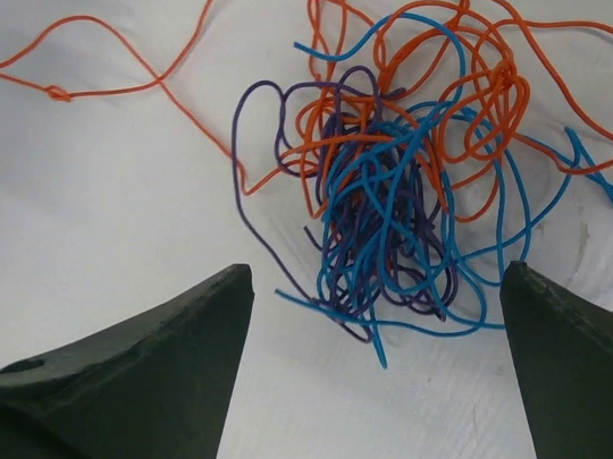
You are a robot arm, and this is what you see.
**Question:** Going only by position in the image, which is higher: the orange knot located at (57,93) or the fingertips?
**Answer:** the orange knot located at (57,93)

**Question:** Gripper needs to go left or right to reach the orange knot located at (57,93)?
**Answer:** left

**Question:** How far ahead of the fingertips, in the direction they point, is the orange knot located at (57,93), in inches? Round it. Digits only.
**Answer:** 5

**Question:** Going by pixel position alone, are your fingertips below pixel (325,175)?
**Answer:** yes

